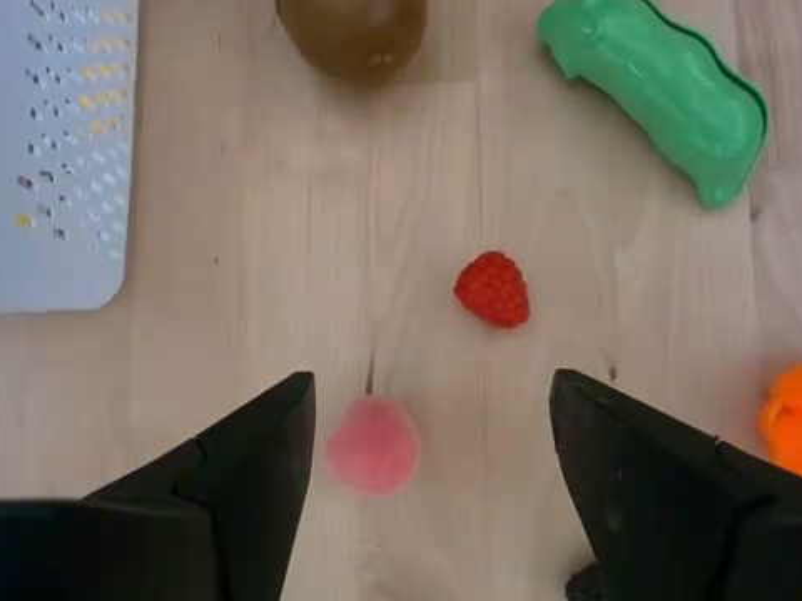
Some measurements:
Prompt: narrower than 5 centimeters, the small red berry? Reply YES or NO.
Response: YES

